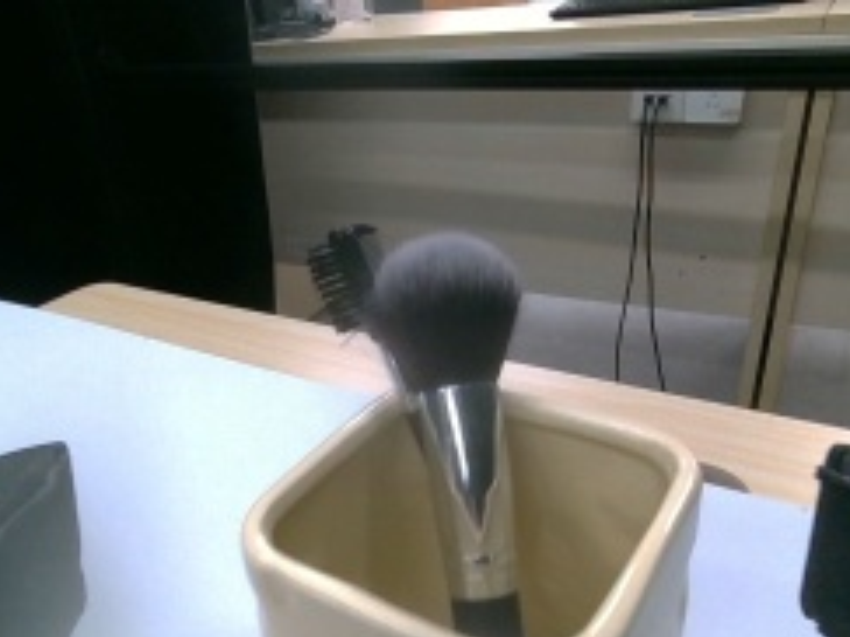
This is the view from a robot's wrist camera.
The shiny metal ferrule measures 17 mm across.
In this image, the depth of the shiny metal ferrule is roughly 179 mm.
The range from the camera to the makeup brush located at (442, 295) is 174 mm.
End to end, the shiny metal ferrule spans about 50 mm.
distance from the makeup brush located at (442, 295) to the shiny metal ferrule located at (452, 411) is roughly 27 mm
